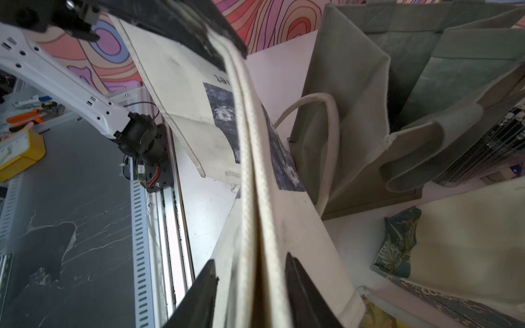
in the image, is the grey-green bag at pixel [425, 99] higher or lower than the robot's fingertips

higher

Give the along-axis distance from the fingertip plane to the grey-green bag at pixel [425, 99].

225 mm

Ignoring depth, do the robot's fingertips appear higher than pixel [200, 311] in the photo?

yes

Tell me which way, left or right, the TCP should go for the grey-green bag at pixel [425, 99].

right

